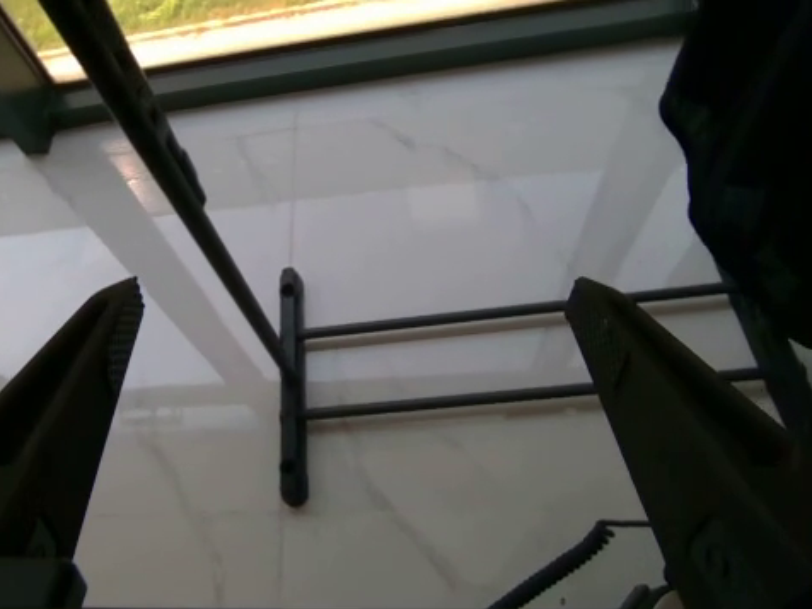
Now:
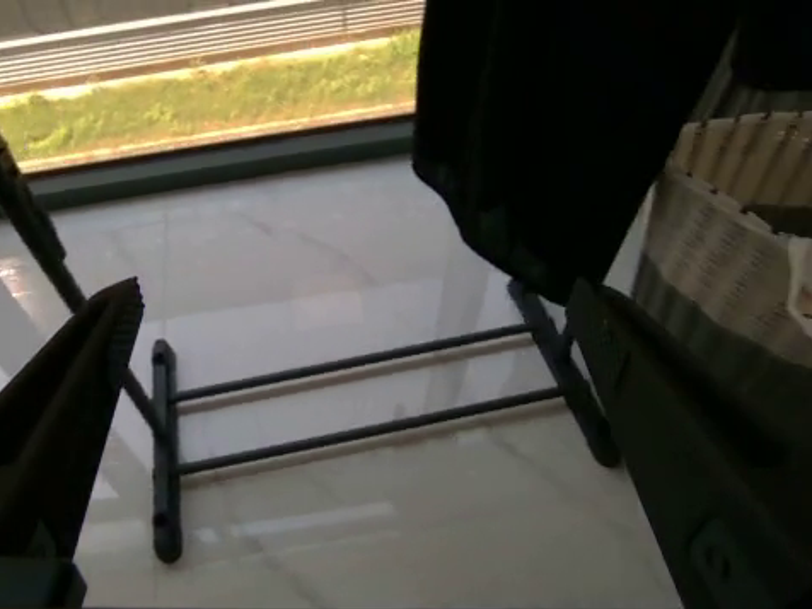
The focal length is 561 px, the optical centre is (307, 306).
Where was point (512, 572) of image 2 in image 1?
hidden
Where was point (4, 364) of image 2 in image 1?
hidden
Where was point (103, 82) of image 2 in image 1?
out of view
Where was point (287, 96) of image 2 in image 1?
out of view
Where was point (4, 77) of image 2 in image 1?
out of view
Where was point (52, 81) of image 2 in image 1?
out of view
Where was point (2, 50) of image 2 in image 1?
out of view
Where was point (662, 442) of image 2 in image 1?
on the gripper
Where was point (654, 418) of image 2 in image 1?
on the gripper
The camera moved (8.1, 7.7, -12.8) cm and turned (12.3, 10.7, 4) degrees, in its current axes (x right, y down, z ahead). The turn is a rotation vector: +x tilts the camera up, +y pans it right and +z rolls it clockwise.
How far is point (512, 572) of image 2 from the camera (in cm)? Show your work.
Same point in image 1: hidden, so can't triangulate
Depth ≈ 66.6 cm
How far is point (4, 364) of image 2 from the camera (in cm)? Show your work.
Same point in image 1: hidden, so can't triangulate
Depth ≈ 87.8 cm
